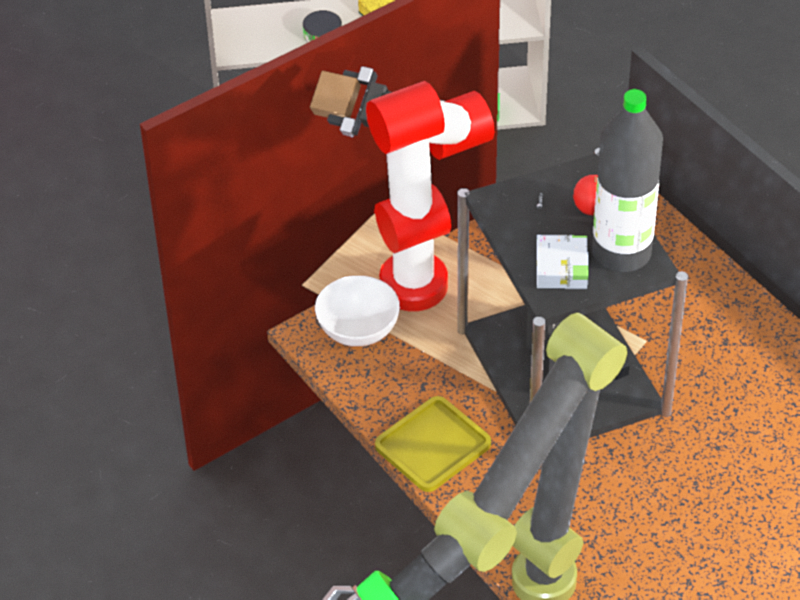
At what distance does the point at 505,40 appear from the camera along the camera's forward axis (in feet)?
15.673

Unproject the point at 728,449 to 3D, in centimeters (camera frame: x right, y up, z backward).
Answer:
(51.1, -23.3, -346.2)

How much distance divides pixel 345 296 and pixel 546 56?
134.5 centimetres

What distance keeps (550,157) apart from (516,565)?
70.22 inches

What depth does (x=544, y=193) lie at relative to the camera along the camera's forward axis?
3.387 meters

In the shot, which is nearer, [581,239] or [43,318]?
[581,239]

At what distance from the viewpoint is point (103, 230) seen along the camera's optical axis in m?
4.787

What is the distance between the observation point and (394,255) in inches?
142.49

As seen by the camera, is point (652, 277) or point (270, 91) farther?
point (270, 91)

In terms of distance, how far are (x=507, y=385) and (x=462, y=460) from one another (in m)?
0.162

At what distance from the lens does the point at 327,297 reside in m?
3.635

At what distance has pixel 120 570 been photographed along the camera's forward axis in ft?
13.780

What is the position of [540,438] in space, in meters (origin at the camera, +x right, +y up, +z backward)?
(0.184, -0.181, -2.908)

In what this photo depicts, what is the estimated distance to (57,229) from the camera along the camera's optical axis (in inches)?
188.61

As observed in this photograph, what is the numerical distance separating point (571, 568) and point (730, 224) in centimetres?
78.7

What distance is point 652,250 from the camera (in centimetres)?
330.5

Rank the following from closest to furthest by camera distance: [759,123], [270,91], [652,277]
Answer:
[652,277]
[270,91]
[759,123]
